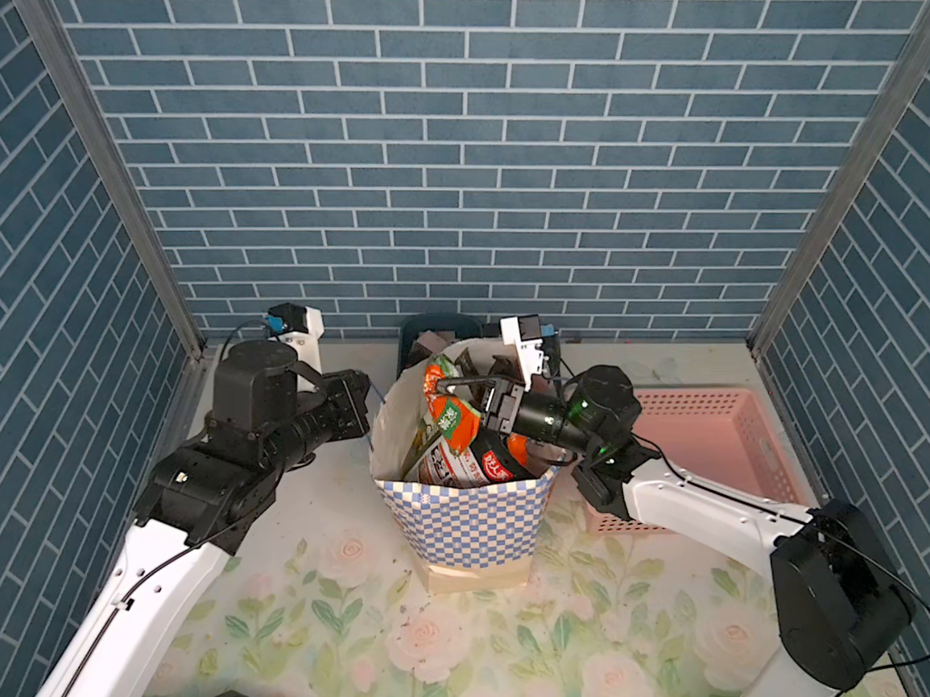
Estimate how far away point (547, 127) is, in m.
0.927
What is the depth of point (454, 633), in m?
0.864
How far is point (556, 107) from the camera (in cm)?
90.6
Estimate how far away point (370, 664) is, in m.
0.831
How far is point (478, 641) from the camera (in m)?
0.854
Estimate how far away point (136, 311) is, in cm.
106.1
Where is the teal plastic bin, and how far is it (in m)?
(437, 321), 1.209 m
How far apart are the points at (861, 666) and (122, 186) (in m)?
1.146
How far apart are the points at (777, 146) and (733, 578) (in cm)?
69.1
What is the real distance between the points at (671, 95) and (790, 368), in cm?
60.7
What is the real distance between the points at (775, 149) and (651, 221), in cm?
21.4
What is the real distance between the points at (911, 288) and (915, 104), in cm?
27.1
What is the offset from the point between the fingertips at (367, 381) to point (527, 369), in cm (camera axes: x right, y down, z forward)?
18.7, -1.4, 0.8
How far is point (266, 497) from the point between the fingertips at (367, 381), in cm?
22.9
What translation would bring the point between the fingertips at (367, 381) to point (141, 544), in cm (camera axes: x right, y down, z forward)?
-12.9, 12.5, -25.6
